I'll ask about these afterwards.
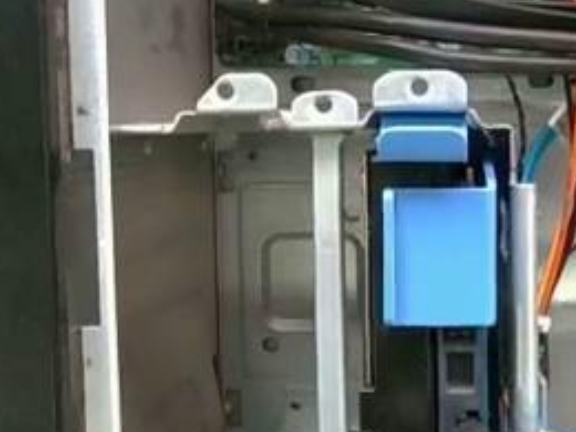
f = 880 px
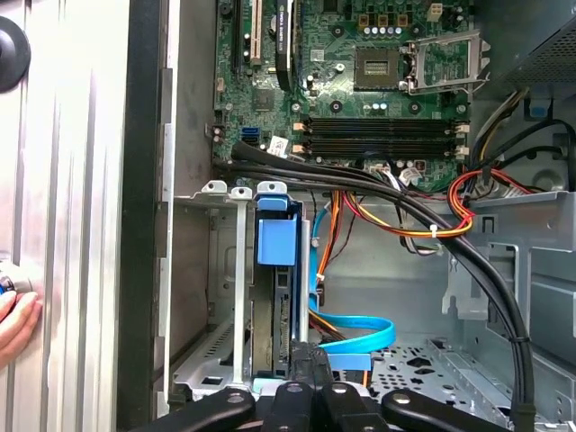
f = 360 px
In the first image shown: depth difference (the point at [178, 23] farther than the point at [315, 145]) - 4 inches
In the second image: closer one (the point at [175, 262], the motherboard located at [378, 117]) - the point at [175, 262]
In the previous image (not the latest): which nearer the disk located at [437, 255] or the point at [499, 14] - the disk located at [437, 255]
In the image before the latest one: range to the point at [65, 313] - 6 inches
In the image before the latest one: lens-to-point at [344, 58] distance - 12 inches
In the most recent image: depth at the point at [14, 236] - 15 inches
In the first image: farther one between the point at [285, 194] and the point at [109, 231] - the point at [285, 194]
